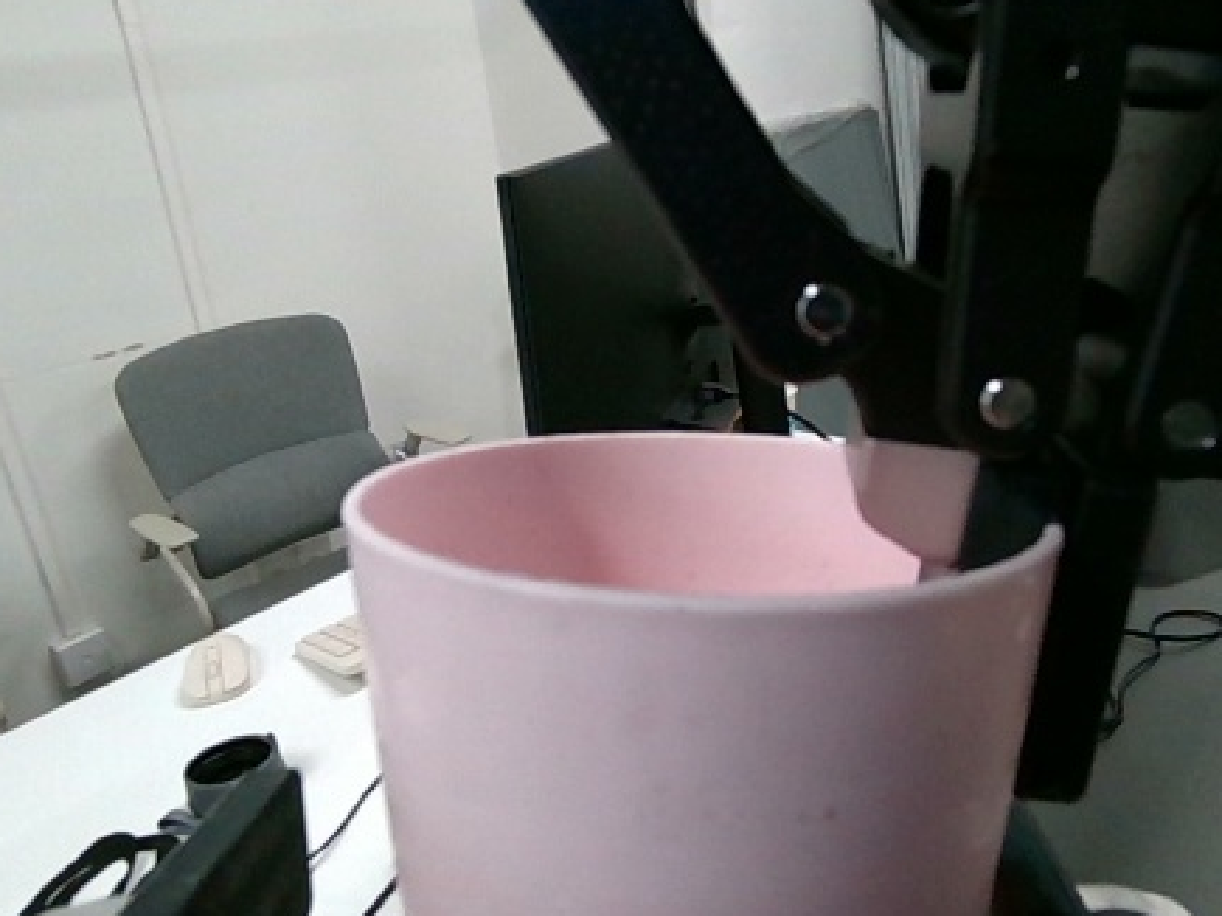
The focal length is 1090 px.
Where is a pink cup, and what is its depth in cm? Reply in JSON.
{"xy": [698, 748], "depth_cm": 8.8}
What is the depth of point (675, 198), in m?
0.10
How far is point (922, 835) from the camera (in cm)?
9.7
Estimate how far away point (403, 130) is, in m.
2.47
